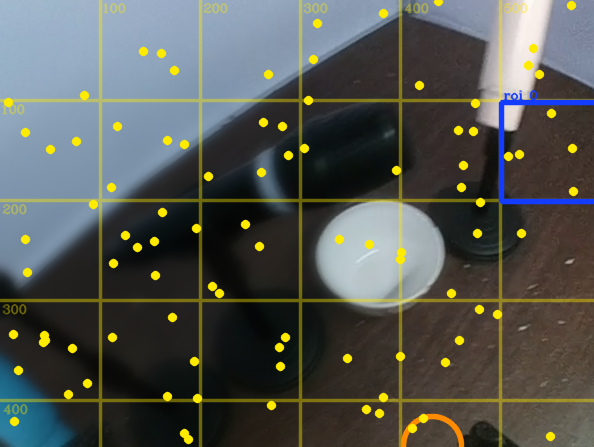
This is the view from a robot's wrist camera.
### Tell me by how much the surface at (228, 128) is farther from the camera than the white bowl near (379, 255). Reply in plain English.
21.4 cm farther.

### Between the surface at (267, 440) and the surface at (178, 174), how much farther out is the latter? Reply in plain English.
Just about 24.9 cm.

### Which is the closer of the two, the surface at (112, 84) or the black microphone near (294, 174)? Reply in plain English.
Should be the black microphone near (294, 174).

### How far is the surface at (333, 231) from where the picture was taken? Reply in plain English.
Estimated at 40.8 cm.

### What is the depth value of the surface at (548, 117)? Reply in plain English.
I'd say 53.5 cm.

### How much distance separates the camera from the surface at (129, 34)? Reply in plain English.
Somewhere near 49.4 cm.

